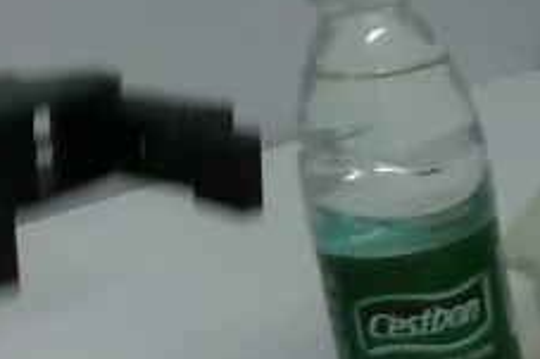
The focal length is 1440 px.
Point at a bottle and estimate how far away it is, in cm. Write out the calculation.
Location: (391, 141)
Opposite edges: (309, 220), (491, 183)
Span in the image = √((491 − 309)² + (220 − 183)²) = 186 px
Physical span ≈ 5.7 cm
Depth = focal length × physical span ÷ span in the image = 1440 × 5.7 ÷ 186 = 44.1 cm
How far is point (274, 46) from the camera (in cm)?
88.7
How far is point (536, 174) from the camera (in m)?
0.740
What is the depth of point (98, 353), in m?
0.633
